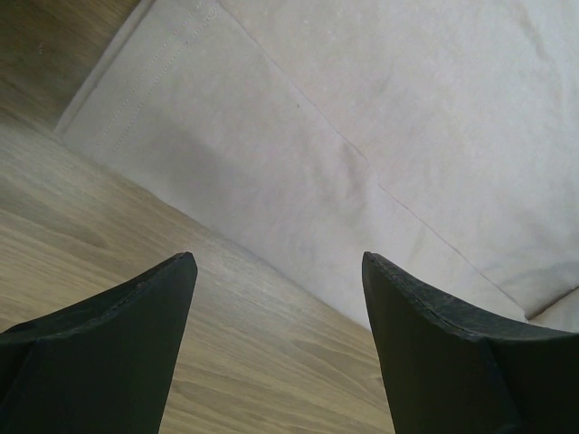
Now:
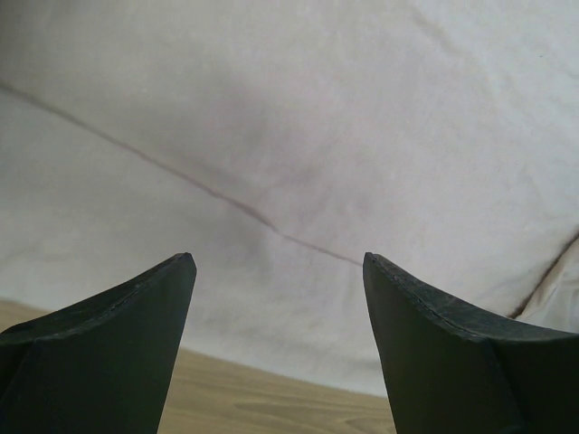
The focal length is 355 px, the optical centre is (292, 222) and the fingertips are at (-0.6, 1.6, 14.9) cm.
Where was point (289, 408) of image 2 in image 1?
[335, 354]
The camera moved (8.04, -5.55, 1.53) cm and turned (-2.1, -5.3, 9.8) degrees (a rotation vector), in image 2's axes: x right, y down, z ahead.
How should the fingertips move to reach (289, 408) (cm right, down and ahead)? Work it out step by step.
Same point in image 1: (335, 354)
Lens distortion: small
With the camera's turn undone = (335, 354) rotated by (2.1, 5.3, -9.8) degrees = (389, 330)
Shift in x = 389 − 289 = 100 px
Pixels from centre = 389 − 292 = 97 px
Depth = (focal length × move right − pixels from centre × move ahead) / shift = (355 × 8.04 − 97 × 1.53) / 100 = (2854.2 − 148.41) / 100 = 2705.79 / 100 = 27.1 cm
Right of the camera ≈ -0.2 cm
Down from the camera ≈ 14.4 cm
Offset = (right, down, depth) − fingertips = (-0.2, 14.4, 27.1) − (-0.6, 1.6, 14.9) = (0.4, 12.8, 12.2) cm
If I closed now, would that point be between the fingertips? no
